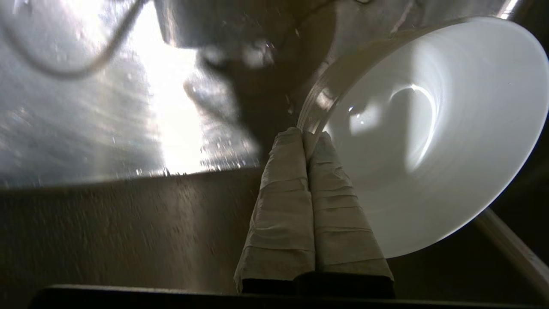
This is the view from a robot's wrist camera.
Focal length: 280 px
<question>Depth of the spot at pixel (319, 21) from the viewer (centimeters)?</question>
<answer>19.9 centimeters</answer>
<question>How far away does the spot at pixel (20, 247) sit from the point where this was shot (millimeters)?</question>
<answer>203 millimeters</answer>
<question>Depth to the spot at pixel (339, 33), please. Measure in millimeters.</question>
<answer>206 millimeters</answer>
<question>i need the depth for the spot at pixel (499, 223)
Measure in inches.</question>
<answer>10.3 inches</answer>
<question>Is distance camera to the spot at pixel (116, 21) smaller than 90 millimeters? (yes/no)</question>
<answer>No</answer>
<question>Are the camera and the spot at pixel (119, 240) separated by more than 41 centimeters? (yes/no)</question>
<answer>No</answer>
